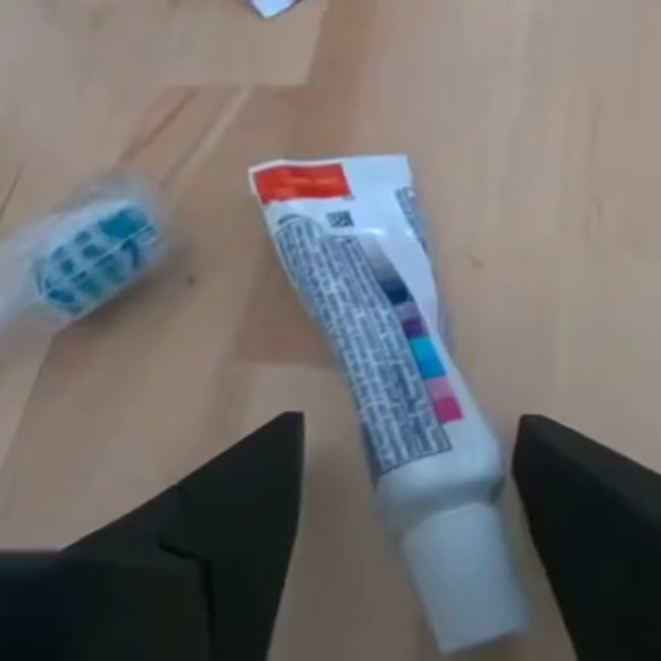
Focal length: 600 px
How does the arm need to move the fingertips, in the gripper frame, to reach the blue-and-white toothbrush at pixel x=98, y=248? No need to be exact.
Left by 70 mm; up by 27 mm; forward by 33 mm.

how much sideways and how much vertical for the gripper to target the small white tube at pixel x=346, y=228
No need to be exact.
Left by 15 mm; up by 33 mm.

Please find the distance between the cap at pixel x=456, y=553 and the gripper's fingertips. No need to be exact.
About 26 mm.

What's the along-axis gap between the gripper tips and the small white tube at pixel x=346, y=228? No need to be exact.
About 26 mm.

